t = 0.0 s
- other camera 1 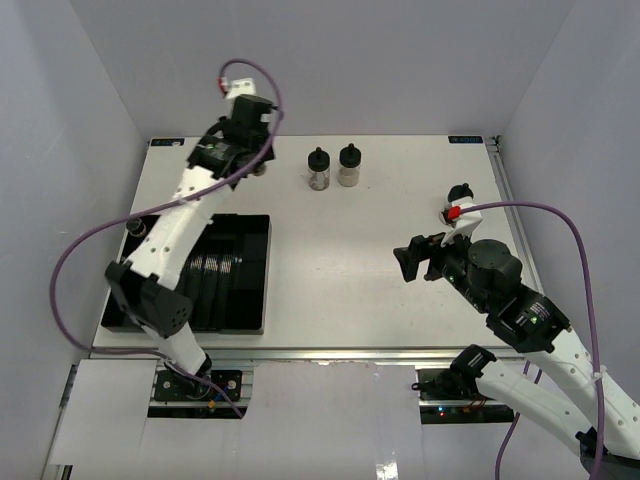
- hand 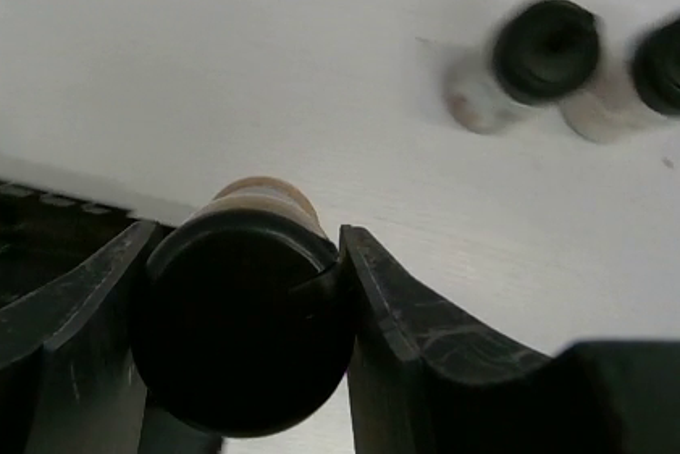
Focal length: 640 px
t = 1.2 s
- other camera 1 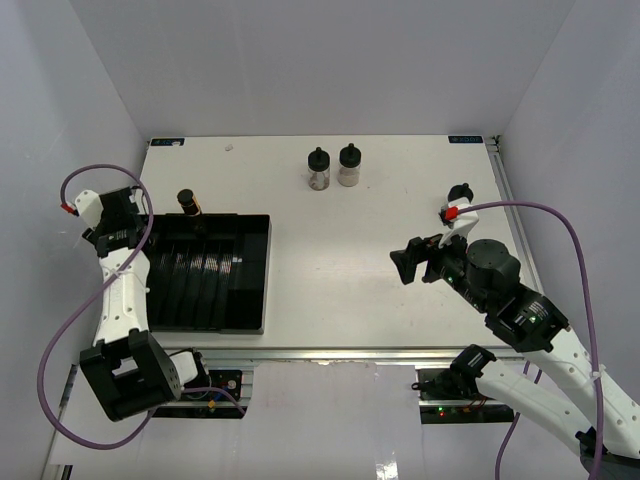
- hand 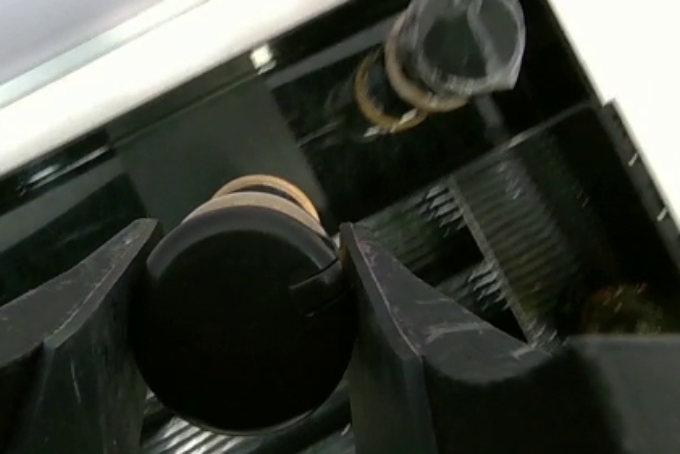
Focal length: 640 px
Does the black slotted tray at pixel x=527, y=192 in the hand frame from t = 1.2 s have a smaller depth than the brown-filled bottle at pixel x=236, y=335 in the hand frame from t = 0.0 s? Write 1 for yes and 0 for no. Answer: 0
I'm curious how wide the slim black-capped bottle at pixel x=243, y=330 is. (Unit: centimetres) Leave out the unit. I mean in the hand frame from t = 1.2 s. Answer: 4
